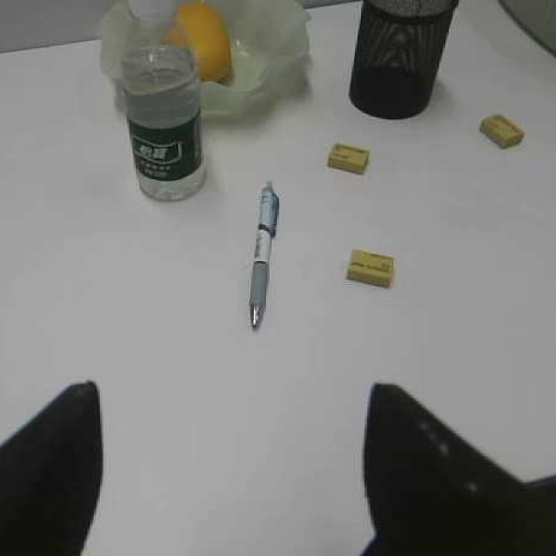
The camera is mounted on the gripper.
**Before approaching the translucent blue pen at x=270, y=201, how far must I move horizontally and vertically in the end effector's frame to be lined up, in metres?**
0.038 m to the right / 0.049 m down

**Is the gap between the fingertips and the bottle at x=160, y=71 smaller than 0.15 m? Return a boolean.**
false

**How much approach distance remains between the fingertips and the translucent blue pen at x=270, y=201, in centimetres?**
37.7 cm

